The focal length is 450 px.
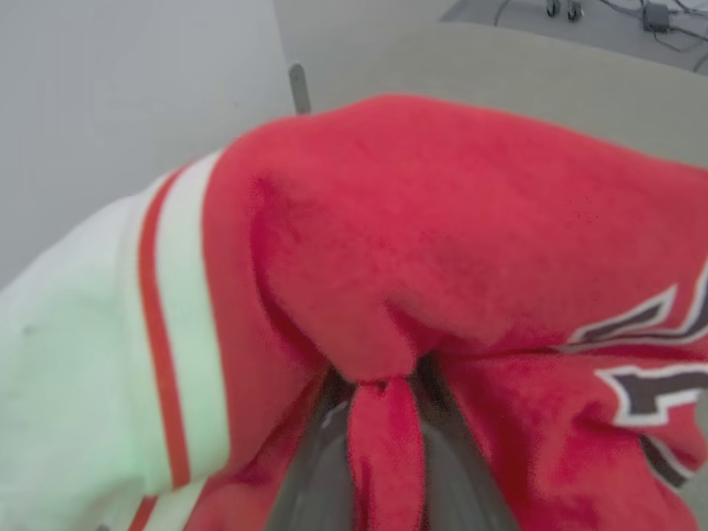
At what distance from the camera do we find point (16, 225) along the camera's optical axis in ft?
1.242

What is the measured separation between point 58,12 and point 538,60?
42.8cm

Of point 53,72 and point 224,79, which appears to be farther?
point 224,79

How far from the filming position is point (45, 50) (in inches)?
13.93

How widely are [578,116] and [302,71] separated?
1.310 ft

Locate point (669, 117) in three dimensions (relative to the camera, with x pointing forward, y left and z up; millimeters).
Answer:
(394, -288, 135)

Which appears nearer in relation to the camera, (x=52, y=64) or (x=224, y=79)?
(x=52, y=64)

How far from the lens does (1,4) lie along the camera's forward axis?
31.6 cm

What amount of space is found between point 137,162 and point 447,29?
36.3 centimetres

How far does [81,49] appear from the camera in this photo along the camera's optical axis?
14.93 inches

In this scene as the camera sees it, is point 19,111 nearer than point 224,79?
Yes

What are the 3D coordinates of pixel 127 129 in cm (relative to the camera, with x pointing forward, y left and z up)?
(43.9, 21.1, 12.7)

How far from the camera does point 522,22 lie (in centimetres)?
124.7

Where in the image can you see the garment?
(479, 235)

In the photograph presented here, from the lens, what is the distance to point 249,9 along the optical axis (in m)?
0.528

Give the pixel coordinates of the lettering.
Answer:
(654, 393)

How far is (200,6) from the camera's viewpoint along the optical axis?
0.468m

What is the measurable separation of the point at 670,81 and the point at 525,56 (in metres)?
0.146

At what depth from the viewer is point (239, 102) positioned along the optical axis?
0.561 metres
